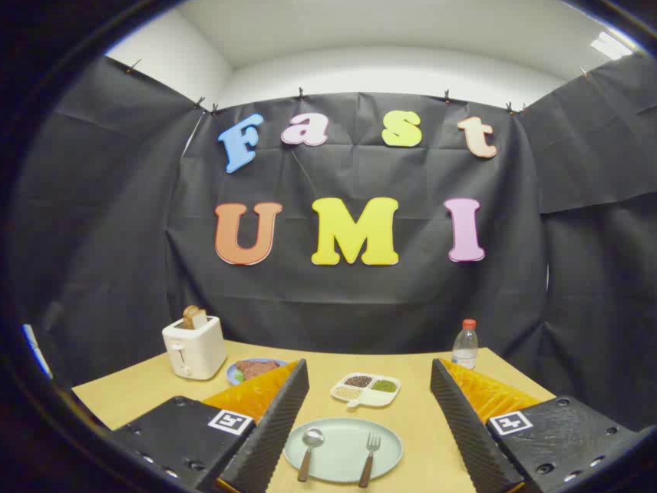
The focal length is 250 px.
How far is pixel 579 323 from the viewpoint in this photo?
551 mm

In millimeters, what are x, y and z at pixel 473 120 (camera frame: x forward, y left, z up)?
(1020, -746, 827)

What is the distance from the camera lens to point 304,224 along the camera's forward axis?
3.458 feet

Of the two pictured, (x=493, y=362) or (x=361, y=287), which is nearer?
(x=493, y=362)

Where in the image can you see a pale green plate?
(343, 455)

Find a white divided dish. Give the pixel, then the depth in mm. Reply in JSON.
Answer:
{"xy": [365, 390], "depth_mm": 518}

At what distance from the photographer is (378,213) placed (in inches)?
40.82

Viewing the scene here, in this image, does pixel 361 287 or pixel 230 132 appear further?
pixel 230 132

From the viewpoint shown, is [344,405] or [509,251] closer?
[344,405]

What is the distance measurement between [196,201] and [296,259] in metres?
0.622

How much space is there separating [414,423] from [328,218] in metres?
0.902

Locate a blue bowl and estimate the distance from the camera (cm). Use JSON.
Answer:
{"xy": [252, 369], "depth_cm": 57.7}

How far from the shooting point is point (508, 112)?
0.980m

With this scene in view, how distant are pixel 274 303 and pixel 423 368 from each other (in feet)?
2.149

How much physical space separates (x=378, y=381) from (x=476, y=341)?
0.292 metres

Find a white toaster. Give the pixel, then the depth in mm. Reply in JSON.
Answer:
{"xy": [193, 345], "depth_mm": 516}

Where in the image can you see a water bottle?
[465, 345]

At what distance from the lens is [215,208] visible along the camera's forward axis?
3.610 ft

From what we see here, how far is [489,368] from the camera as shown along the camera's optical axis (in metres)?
0.542

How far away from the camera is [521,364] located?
764 mm

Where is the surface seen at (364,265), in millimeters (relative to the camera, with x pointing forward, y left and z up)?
(1009, -146, -89)

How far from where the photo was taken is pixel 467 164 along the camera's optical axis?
1.009 meters

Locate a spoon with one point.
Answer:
(311, 441)
